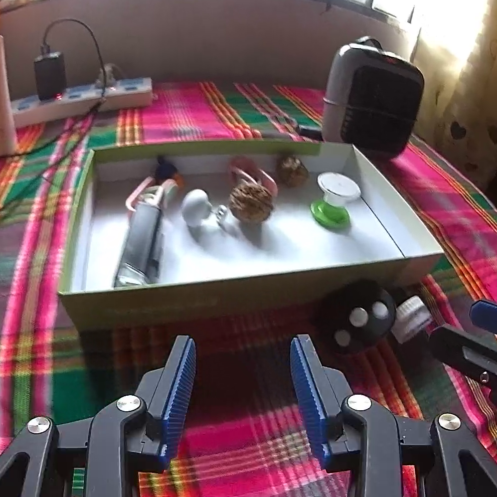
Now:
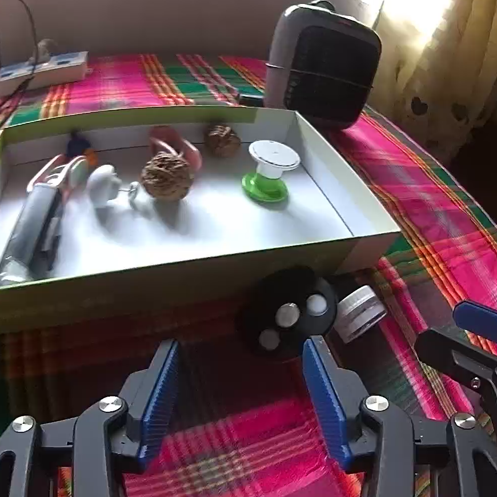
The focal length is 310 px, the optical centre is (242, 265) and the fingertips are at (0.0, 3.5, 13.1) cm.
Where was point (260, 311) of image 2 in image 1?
[333, 315]
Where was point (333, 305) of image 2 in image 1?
[393, 311]
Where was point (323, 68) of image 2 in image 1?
[374, 104]
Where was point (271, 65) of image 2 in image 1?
[328, 101]
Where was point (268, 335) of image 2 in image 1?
[341, 334]
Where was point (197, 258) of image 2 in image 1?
[280, 272]
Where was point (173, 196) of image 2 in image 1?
[258, 220]
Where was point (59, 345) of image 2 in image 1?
[165, 340]
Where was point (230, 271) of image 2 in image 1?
[307, 283]
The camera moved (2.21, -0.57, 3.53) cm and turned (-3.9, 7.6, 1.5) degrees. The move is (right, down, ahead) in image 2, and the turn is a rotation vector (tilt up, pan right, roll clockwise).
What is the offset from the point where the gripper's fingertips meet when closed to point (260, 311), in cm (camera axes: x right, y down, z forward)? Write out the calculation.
Same point in image 1: (333, 315)
Lens distortion: too large to triangulate
Depth ≈ 13.8 cm
Right of the camera = (x − centre x) × depth / focal length = (260 − 242) × 13.8 / 310 = 0.8 cm
Down from the camera = (y − centre y) × depth / focal length = (311 − 265) × 13.8 / 310 = 2.0 cm
From the fingertips = (right, down, depth) − fingertips = (0.8, 2.0, 13.8) − (0.0, 3.5, 13.1) = (0.8, -1.5, 0.7) cm
Between the fingers? maybe
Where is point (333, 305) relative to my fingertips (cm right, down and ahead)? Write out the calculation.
Same point in image 1: (393, 311)
Lens distortion: too large to triangulate
Depth ≈ 13.3 cm
Right of the camera ≈ 4.1 cm
Down from the camera ≈ 1.8 cm
From the fingertips = (right, down, depth) − fingertips = (4.1, 1.8, 13.3) − (0.0, 3.5, 13.1) = (4.1, -1.7, 0.2) cm
Between the fingers? maybe
